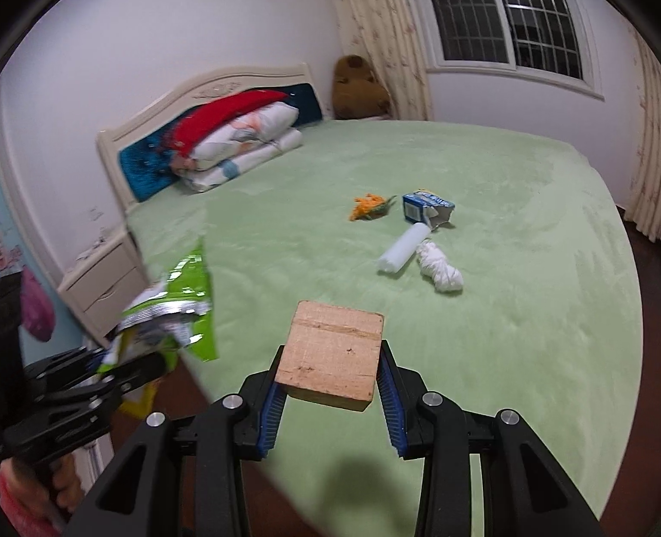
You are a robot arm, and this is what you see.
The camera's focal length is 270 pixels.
The estimated depth of the spot at [464, 120] from the camera is 1.78m.
Seen from the camera, the spot at [201, 279] lies at a depth of 0.14m.
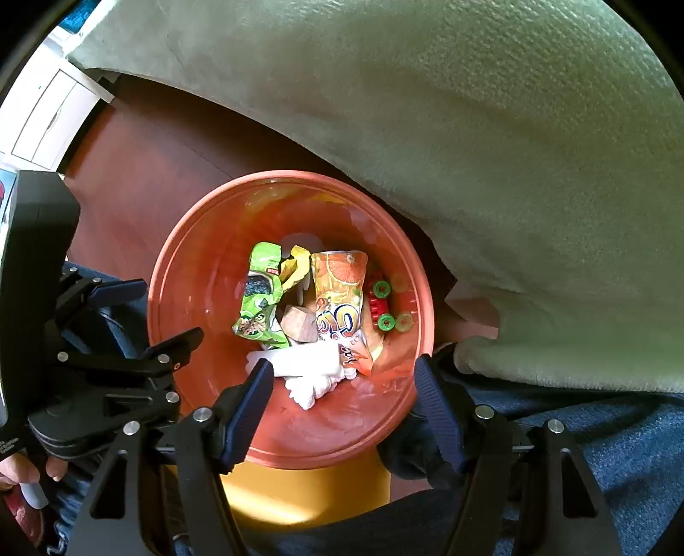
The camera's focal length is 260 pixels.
The estimated depth of the spot at [322, 152] from the camera is 0.19m.
Seen from the camera, the spot at [538, 197] lies at a depth of 0.07m.
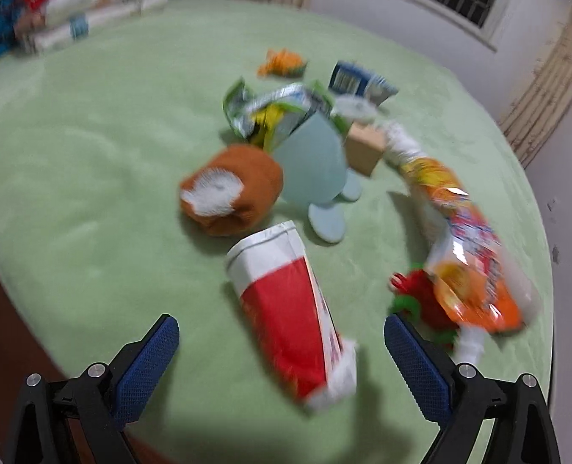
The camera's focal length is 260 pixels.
The estimated depth of the spot at [252, 460] from the camera is 0.09m.
Seen from the camera, the spot at [286, 119] lies at a depth of 0.17m.
